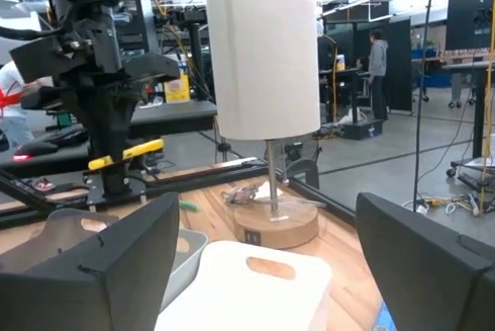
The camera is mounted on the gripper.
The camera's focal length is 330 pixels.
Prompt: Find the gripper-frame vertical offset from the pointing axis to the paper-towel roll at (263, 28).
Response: Up 5.6 cm.

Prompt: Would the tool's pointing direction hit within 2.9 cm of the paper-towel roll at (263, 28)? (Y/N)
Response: N.

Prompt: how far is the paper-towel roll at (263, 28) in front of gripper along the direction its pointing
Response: 32.7 cm.

